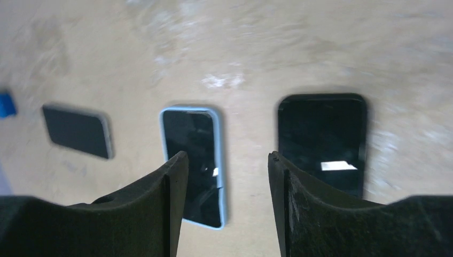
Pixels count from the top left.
Sideways, where's the light blue phone case at column 195, row 109 compared to the fingertips? Answer in a sentence.
=> Laterally, the light blue phone case at column 195, row 109 lies away from the gripper tips by 3.5 cm to the left.
How far do the fingertips need to slide left or right to match up with the black phone-shaped slab at column 77, row 127? Answer in a sentence.
=> To line the gripper up with the black phone-shaped slab at column 77, row 127, it needs to move 23.1 cm to the left.
Along the approach direction, how far is the black phone-shaped slab at column 77, row 127 past the fingertips? Answer in a sentence.
=> Counting only the direction the gripper points, the black phone-shaped slab at column 77, row 127 is ahead of the jaw tips by 14.3 cm.
What forward distance along the approach axis separates the fingertips from the light blue phone case at column 195, row 109? Answer in a sentence.
=> The light blue phone case at column 195, row 109 lies ahead of the gripper tips, along the gripper axis, by 9.0 cm.
